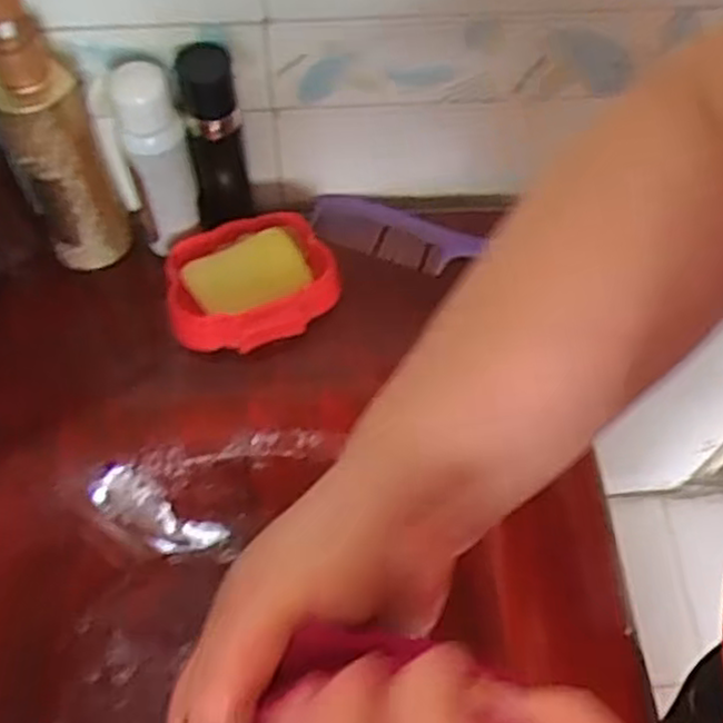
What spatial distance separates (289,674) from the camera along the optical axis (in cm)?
26.9

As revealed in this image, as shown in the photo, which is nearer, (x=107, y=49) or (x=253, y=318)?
(x=107, y=49)

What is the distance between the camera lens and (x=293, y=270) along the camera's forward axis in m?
0.593

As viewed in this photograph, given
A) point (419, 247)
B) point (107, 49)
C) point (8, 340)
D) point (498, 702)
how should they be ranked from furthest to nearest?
point (419, 247)
point (8, 340)
point (107, 49)
point (498, 702)

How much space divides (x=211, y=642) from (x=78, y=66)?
395 mm

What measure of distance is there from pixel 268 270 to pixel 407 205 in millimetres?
134

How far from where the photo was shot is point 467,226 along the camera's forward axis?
638 millimetres

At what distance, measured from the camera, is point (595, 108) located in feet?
1.931

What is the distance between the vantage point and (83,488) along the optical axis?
0.551 meters

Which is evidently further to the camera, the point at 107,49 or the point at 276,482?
the point at 276,482

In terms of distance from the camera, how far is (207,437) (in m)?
0.581

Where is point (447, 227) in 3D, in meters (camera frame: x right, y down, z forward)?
(0.068, -0.105, 0.636)

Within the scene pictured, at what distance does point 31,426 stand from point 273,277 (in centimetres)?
19.2

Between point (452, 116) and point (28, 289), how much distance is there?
1.066ft

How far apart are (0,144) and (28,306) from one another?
11.3cm

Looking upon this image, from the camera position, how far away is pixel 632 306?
1.005ft

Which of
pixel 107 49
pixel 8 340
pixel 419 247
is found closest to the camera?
pixel 107 49

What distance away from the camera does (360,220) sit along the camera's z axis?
64.6 cm

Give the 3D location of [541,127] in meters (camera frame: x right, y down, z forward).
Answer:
(0.133, -0.173, 0.599)

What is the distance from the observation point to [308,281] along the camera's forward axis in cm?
59.6

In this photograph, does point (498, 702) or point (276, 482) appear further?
point (276, 482)

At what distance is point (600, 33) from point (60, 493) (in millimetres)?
463

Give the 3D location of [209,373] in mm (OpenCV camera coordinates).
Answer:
(-108, 8, 584)
